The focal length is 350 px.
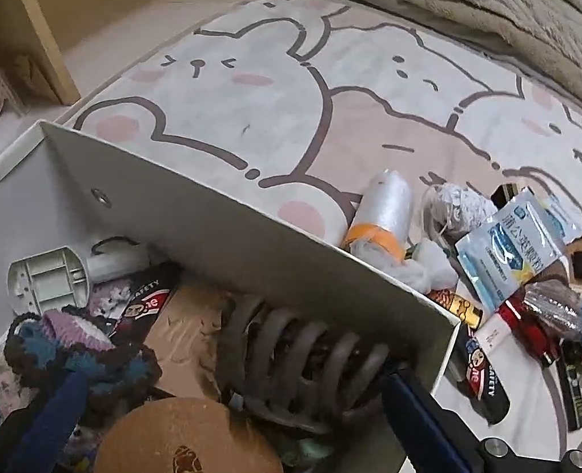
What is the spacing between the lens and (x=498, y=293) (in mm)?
263

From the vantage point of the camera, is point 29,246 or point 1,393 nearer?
point 1,393

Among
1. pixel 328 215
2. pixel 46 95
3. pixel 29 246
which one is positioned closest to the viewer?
pixel 29 246

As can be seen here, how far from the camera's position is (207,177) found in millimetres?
318

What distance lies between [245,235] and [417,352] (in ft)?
0.307

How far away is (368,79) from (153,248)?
0.357 meters

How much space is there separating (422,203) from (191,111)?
26.2 cm

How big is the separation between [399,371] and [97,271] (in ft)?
0.678

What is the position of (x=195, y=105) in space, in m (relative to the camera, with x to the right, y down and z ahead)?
(-0.105, -0.152, 0.375)

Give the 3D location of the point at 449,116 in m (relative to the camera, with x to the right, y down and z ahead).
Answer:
(0.207, -0.156, 0.406)

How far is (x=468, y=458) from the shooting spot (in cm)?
6.4

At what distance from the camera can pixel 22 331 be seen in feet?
0.478

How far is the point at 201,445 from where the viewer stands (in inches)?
5.61

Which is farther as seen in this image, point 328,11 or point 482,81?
point 328,11

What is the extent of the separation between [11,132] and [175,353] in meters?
0.386

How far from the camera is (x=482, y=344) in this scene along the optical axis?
0.238 meters

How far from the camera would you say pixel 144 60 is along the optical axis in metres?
0.411

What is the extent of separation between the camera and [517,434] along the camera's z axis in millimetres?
199

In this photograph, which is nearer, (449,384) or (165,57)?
(449,384)

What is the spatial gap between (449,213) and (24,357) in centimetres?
31.5

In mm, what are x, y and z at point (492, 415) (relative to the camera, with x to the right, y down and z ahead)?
(154, 123, 204)

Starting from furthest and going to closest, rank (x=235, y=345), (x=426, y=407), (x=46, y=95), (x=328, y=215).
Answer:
(x=46, y=95) → (x=328, y=215) → (x=235, y=345) → (x=426, y=407)

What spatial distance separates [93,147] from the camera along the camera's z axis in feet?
0.577
